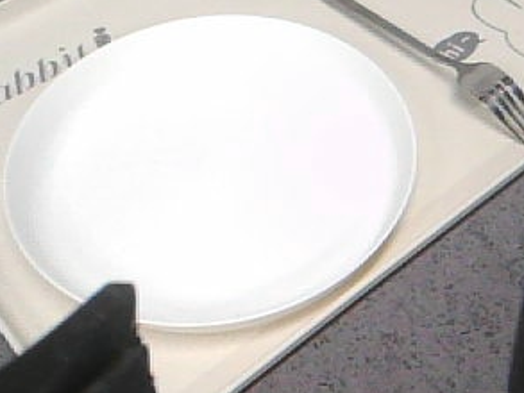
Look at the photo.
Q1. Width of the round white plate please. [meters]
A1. around 0.181 m

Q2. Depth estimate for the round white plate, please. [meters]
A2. around 0.411 m

